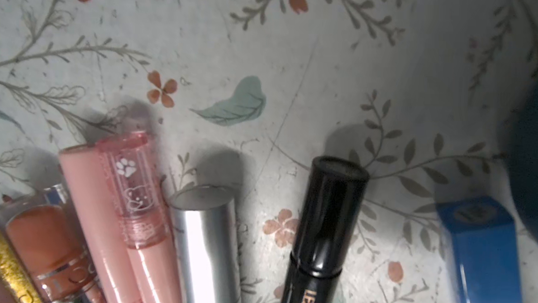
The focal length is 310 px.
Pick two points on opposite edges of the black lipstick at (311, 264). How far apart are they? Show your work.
True size ≈ 1.9 cm
Edges: (290, 258), (340, 272)
Size in pixels = √((340 − 290)² + (272 − 258)²) = 52 px
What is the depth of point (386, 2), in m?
0.09
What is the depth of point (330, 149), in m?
0.11
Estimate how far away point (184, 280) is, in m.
0.12
